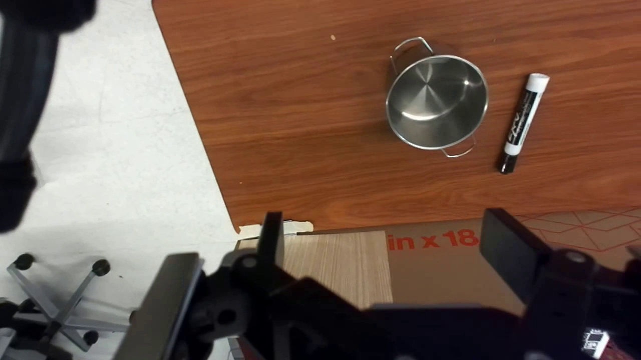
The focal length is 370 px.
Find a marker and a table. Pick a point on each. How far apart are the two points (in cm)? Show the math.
Marker: at (524, 118), depth ~ 41.7 cm
Table: at (301, 125), depth ~ 46.1 cm
Gap across the image ~ 25.5 cm
Depth gap = 46.1 - 41.7 = 4.4 cm
Straight-line distance = sqrt(gap across the image**2 + depth gap**2) = sqrt(25.5**2 + 4.4**2) = 25.9 cm
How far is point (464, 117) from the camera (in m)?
0.394
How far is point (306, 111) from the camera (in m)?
0.451
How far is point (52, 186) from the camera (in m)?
1.604
